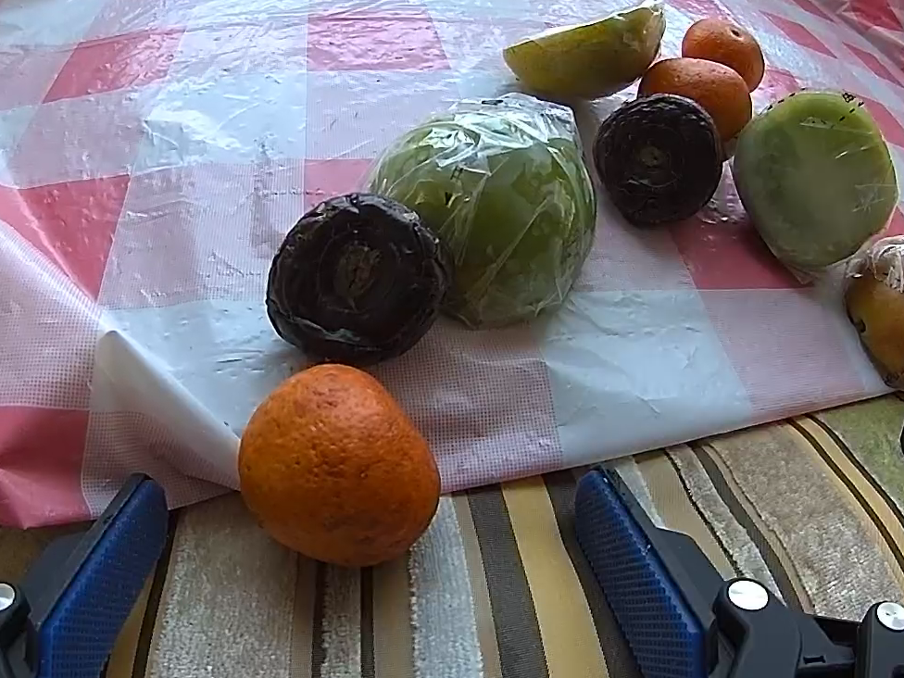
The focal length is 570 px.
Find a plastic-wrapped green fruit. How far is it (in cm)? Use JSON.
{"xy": [494, 176], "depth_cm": 12.3}
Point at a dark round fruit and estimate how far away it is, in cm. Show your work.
Pixel: (359, 272)
Opposite edges: (281, 245), (435, 316)
Apparent span = √((435 - 281)² + (316 - 245)²) = 170 px
Real span ≈ 3.6 cm
Distance = focal length × real span / apparent span = 570 × 3.6 / 170 = 12.1 cm
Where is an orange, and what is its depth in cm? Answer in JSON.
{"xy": [339, 477], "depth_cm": 8.8}
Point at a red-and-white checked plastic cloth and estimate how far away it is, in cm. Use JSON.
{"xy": [128, 18], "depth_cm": 23.9}
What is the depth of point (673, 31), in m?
0.256
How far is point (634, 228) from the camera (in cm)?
16.2
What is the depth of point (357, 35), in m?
0.222
